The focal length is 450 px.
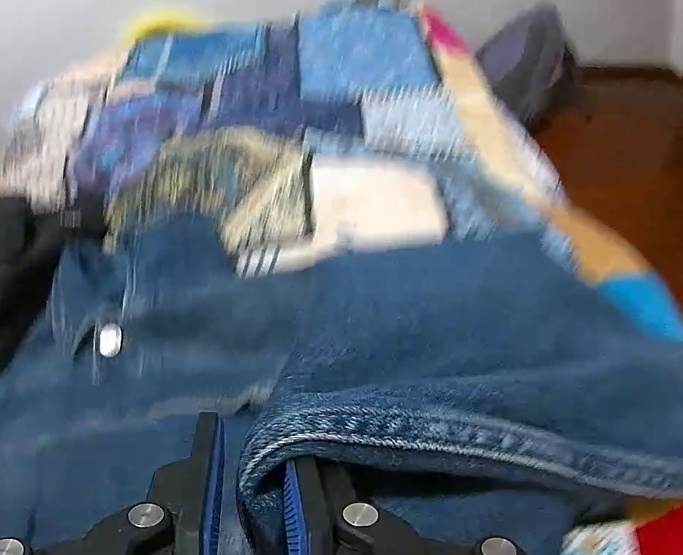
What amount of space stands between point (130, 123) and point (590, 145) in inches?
53.74

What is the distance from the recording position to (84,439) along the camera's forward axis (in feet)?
0.76

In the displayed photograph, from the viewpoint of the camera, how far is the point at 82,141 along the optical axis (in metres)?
0.56

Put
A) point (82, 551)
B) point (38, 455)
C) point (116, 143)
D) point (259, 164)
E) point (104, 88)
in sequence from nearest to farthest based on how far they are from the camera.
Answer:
1. point (82, 551)
2. point (38, 455)
3. point (259, 164)
4. point (116, 143)
5. point (104, 88)

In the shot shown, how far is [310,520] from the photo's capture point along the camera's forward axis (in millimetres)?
77

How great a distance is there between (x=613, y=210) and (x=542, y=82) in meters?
0.44

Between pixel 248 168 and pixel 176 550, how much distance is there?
33.3cm

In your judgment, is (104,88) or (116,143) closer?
(116,143)

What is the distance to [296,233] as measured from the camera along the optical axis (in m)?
0.31

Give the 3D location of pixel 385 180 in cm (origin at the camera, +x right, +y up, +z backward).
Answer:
(3.3, 7.0, -32.0)

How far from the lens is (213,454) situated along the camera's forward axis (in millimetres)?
97

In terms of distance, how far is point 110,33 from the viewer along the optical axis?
1.18 meters

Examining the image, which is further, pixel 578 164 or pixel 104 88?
pixel 578 164

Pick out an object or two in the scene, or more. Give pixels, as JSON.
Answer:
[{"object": "sleeve", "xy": [514, 434]}]

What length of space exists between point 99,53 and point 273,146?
1246 mm

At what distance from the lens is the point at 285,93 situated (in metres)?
0.59

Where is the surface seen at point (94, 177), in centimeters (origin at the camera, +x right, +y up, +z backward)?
(-30.0, 13.2, -49.2)

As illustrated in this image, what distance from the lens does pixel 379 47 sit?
627mm
